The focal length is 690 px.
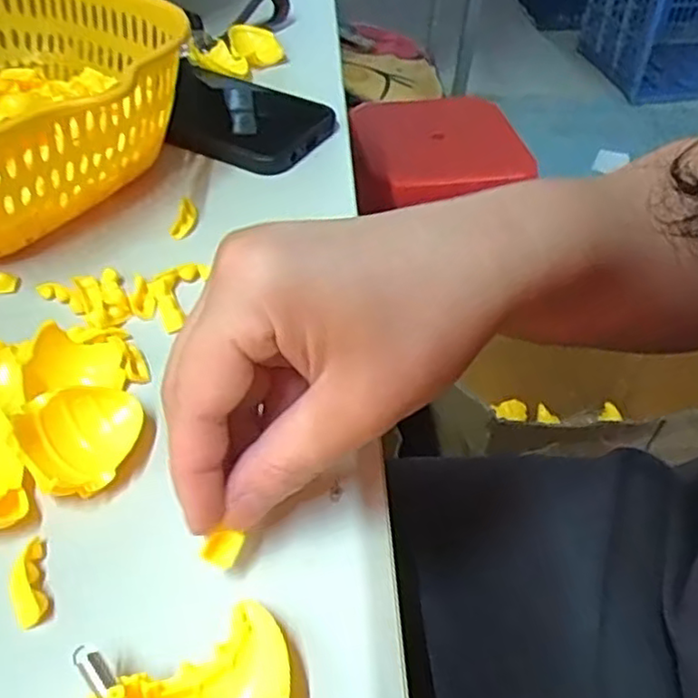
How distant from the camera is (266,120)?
16.86 inches

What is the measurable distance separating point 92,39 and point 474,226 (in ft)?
1.043

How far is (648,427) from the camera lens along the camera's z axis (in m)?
0.674

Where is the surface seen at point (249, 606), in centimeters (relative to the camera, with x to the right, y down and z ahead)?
(-3.1, 7.9, 21.2)

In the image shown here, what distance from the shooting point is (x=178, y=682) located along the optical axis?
196 mm

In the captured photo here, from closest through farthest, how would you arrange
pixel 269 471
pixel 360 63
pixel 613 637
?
pixel 269 471 < pixel 613 637 < pixel 360 63

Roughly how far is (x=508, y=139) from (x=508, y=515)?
87.6 cm

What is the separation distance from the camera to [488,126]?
1113 millimetres

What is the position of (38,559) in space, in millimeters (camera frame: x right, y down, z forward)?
(-105, 71, 232)

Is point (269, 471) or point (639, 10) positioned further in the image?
point (639, 10)

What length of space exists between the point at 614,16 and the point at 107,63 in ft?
7.143

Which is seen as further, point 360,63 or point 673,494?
point 360,63

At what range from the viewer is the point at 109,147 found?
348 mm

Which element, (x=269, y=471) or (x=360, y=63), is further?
(x=360, y=63)

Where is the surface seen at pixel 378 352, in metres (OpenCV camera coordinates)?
(0.008, 0.001, 0.193)

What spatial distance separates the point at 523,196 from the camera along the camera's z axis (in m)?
0.218

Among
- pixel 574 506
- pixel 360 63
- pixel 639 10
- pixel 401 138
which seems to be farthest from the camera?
pixel 639 10

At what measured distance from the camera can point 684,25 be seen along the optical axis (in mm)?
2252

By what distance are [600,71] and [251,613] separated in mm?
2369

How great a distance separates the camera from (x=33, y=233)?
337 mm

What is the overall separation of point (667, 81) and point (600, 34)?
0.979 ft

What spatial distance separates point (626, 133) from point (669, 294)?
6.295 ft

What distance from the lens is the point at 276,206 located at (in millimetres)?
411
